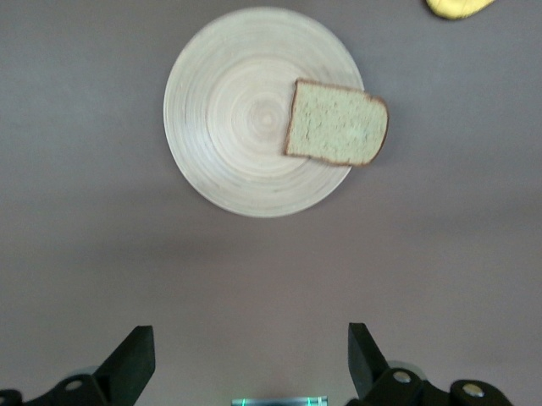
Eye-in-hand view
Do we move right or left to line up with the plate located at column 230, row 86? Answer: Left, that's it.
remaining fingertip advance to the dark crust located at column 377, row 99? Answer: Approx. 313 millimeters.
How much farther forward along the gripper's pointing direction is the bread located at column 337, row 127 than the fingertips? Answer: Close to 331 millimeters.
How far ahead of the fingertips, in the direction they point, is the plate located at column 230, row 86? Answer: Looks like 359 millimeters.
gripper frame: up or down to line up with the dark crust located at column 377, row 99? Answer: In the gripper's own frame, pointing straight at the dark crust located at column 377, row 99 requires the gripper to move up.
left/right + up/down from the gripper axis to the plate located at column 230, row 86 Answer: The sideways and vertical offset from the gripper's axis to the plate located at column 230, row 86 is 56 millimeters to the left and 216 millimeters up.
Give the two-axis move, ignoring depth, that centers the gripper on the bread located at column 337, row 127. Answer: 103 millimeters to the right and 150 millimeters up, then it's aligned.
